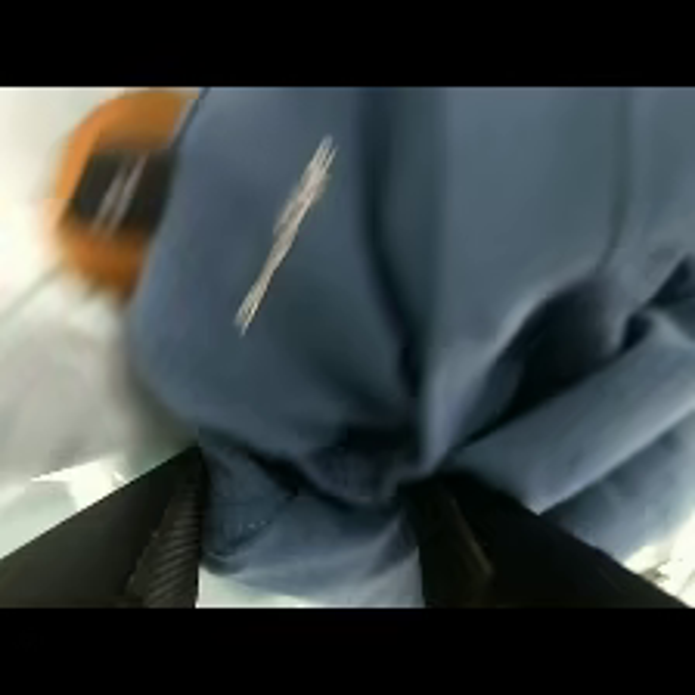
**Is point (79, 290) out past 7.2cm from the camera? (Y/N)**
Y

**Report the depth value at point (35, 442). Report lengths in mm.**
Estimated at 146mm.

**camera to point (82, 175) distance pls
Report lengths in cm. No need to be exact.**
Roughly 12cm from the viewpoint.

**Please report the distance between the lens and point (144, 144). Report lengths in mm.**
Roughly 128mm.

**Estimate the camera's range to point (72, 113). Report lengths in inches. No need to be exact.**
5in or so.

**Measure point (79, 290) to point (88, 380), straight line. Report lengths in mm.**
Close to 20mm.

